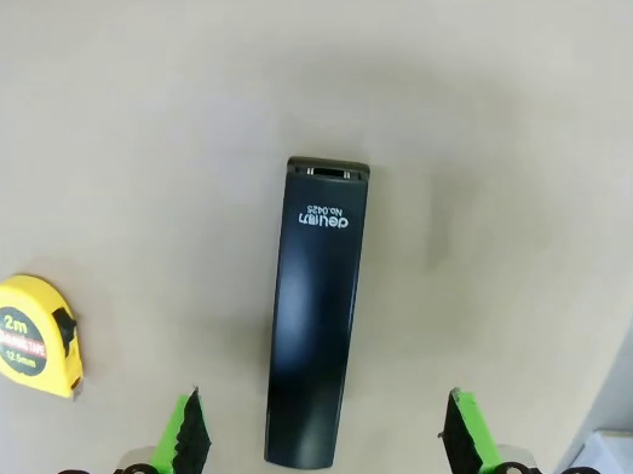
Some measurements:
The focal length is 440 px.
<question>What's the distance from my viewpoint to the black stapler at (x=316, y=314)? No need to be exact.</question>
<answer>6 inches</answer>
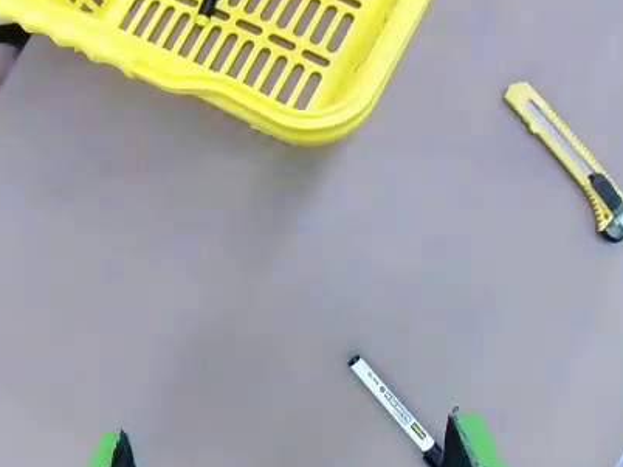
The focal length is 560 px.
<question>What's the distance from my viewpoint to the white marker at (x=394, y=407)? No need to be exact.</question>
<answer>15 inches</answer>
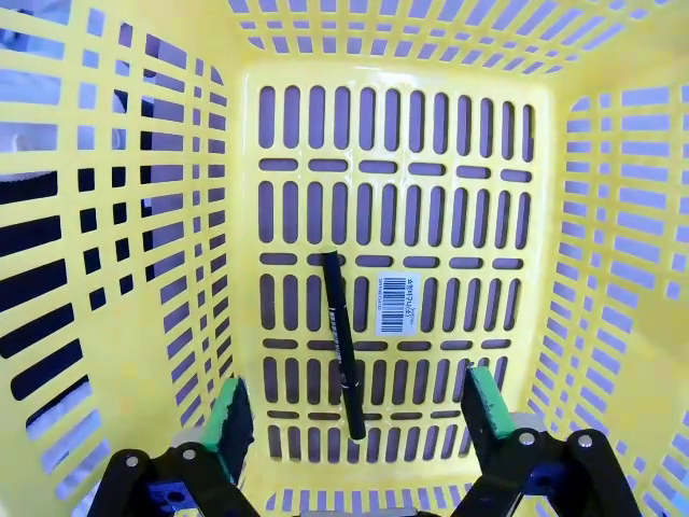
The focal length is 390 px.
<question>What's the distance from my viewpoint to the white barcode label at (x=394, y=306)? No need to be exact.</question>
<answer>9 inches</answer>
